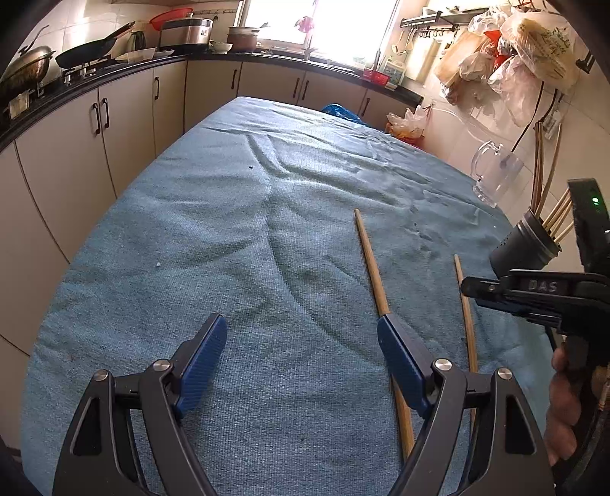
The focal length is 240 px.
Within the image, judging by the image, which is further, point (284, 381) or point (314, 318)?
point (314, 318)

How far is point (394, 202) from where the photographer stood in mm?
267

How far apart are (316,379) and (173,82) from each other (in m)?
1.474

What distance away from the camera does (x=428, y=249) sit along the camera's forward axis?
0.224 meters

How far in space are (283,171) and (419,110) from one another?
1.139m

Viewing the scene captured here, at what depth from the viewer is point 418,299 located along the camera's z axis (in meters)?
0.176

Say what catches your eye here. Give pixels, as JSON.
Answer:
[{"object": "clear glass jug", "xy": [496, 171]}, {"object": "holder", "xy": [525, 247]}]

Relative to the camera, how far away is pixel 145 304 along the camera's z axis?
11.5 centimetres

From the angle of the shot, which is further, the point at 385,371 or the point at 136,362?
the point at 385,371

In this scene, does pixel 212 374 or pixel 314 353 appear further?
pixel 314 353

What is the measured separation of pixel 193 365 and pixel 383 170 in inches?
13.43

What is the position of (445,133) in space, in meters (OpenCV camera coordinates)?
(0.683, -0.579, 0.858)

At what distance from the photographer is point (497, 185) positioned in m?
0.395

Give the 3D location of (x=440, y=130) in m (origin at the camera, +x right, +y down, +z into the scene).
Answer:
(0.684, -0.614, 0.893)

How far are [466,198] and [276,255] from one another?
1.362 feet

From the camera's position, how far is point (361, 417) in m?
0.107

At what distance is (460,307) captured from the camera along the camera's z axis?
183 mm

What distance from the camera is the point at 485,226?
32.9 centimetres
